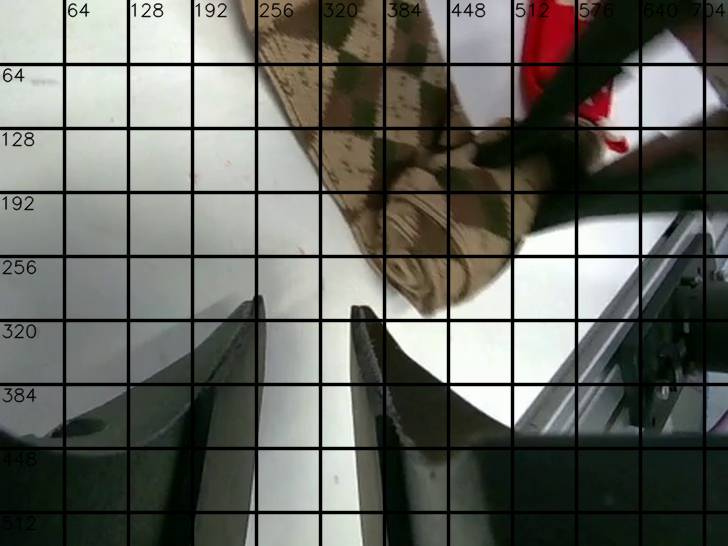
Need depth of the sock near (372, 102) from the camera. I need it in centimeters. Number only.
19.6
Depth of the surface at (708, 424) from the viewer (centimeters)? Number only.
49.4
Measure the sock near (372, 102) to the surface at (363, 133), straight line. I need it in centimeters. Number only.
1.1
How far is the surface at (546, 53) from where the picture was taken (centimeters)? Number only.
29.5
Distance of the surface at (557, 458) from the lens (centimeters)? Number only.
3.5
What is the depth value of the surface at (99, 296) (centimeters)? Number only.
13.9
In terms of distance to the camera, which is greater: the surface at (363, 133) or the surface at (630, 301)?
surface at (630, 301)
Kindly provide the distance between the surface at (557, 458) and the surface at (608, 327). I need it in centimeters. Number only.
35.8
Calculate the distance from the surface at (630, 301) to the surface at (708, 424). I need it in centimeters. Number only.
17.7
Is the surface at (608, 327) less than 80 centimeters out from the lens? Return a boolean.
True
